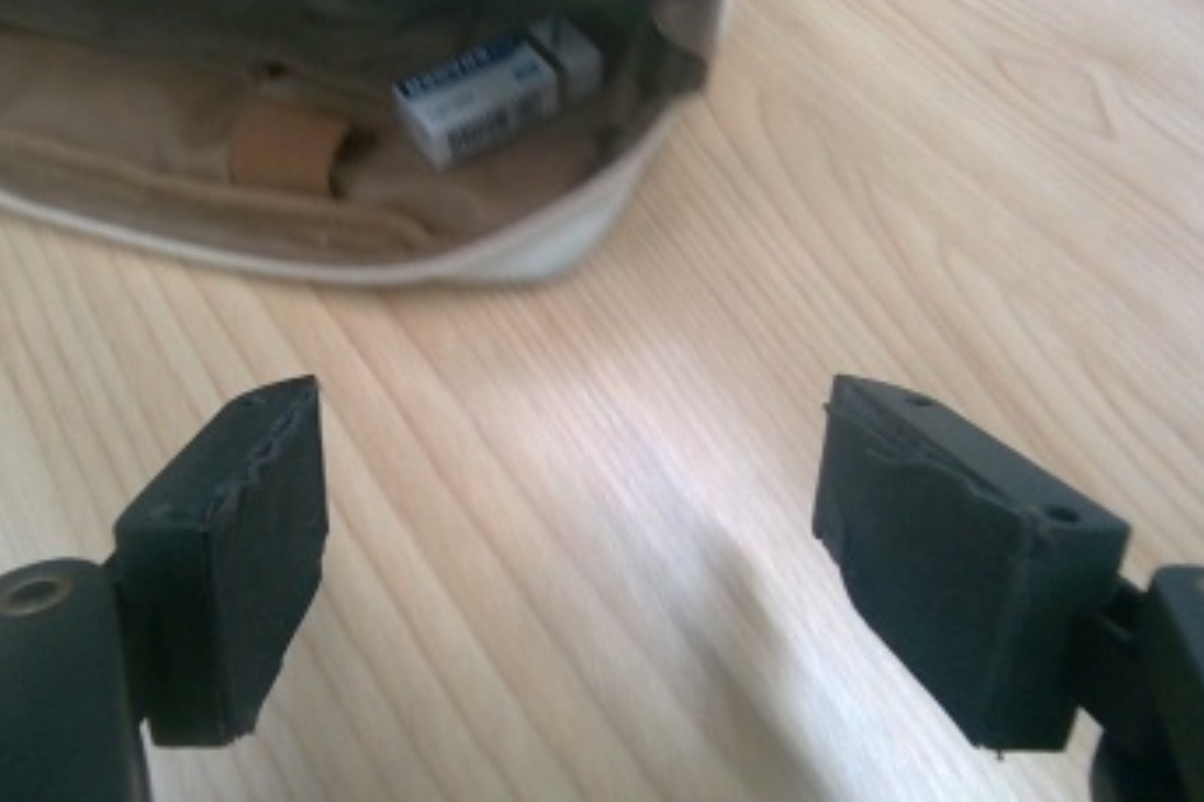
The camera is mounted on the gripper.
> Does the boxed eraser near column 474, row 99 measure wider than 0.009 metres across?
Yes
